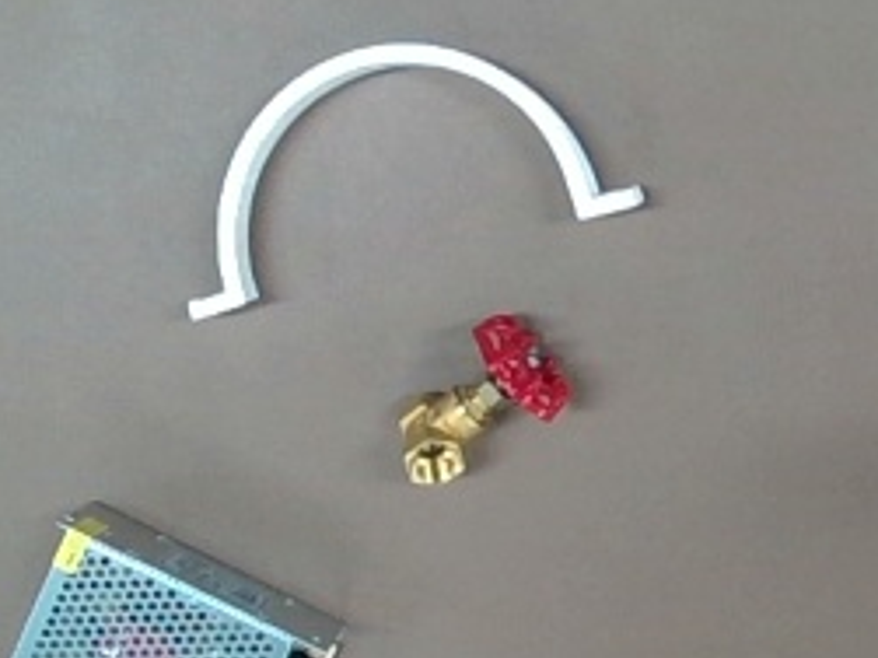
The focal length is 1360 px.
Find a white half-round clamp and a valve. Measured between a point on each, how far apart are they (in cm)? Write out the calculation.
White half-round clamp: pixel (404, 57), depth ~ 57.1 cm
Valve: pixel (526, 376), depth ~ 56.1 cm
Difference across the image ~ 14.4 cm
Depth difference = 57.1 - 56.1 = 1.0 cm
Total distance = sqrt(difference across the image**2 + depth difference**2) = sqrt(14.4**2 + 1.0**2) = 14.4 cm
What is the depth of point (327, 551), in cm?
61.8
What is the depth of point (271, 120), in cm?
57.8
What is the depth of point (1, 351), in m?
0.609
